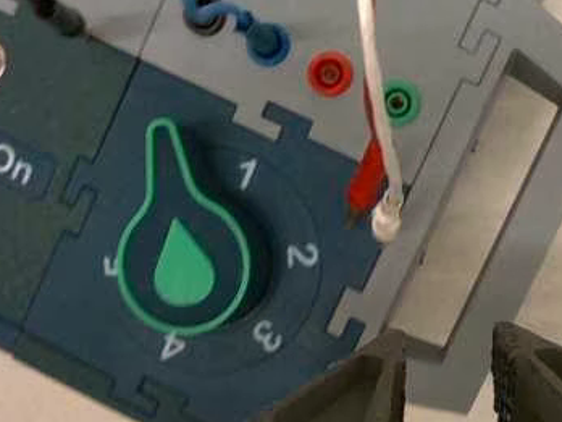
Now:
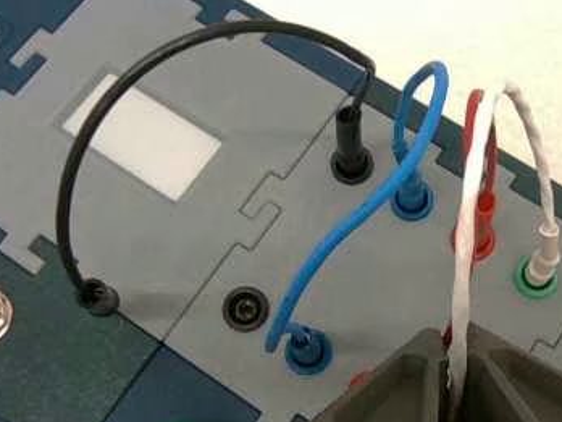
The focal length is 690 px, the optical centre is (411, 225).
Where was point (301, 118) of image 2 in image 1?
out of view
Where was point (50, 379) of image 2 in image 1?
[52, 105]
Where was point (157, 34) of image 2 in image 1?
out of view
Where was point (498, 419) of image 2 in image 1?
on the gripper
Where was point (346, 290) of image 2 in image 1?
out of view
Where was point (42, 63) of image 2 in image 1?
out of view
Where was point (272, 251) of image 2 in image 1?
out of view
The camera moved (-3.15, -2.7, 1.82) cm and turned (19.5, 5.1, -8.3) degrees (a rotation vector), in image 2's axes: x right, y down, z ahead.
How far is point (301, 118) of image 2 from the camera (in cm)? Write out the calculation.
Same point in image 1: out of view, so can't triangulate
Depth by eye: about 22.9 cm
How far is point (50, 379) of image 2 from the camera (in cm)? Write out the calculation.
Same point in image 1: (52, 105)
Lens distortion: small
With the camera's turn undone = (52, 105) rotated by (-19.5, -5.1, 8.3) degrees = (-19, 284)
Disparity in y = 284 - 379 = -95 px
Pixels from centre = 284 - 225 = 59 px
Depth = (focal length * move down - pixels from centre * move ahead) / disparity = (690 * (-2.7) - 59 * 1.82) / (-95) = (-1863 - 107.38) / (-95) = -1970.38 / (-95) = 20.7 cm
